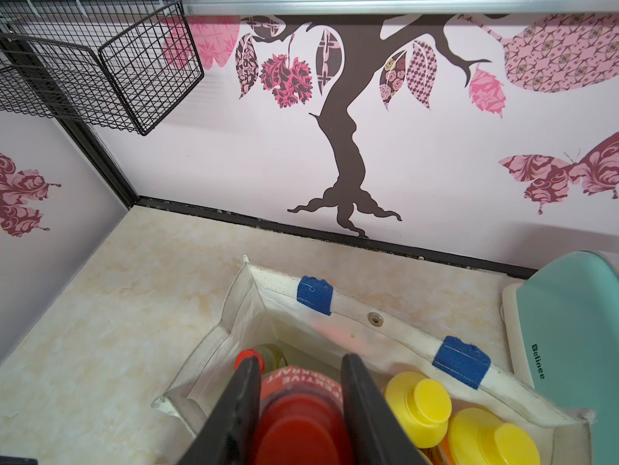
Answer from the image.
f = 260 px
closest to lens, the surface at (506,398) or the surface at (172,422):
the surface at (506,398)
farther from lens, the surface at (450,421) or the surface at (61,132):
the surface at (61,132)
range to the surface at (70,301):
0.53 meters
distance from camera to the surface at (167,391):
0.22 meters
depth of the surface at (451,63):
0.34 meters
